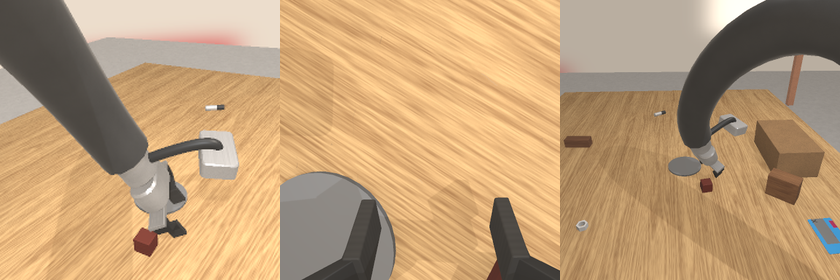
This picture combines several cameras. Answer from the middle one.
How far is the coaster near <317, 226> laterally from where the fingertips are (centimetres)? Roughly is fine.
It comes to 7 cm to the left.
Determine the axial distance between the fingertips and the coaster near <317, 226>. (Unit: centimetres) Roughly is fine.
Around 2 cm to go.
